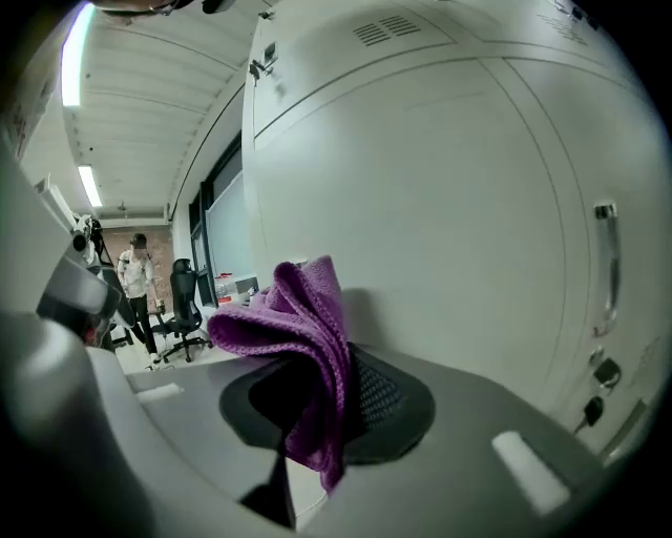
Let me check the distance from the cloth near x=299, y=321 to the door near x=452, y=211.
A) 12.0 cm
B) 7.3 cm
A
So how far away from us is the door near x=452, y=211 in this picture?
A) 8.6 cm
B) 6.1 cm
A
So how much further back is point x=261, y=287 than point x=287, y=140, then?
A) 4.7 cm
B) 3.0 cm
A
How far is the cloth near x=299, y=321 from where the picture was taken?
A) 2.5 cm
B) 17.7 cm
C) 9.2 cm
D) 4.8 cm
C
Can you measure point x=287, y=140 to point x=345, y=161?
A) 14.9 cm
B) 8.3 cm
B
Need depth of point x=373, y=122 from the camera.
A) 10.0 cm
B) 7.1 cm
A
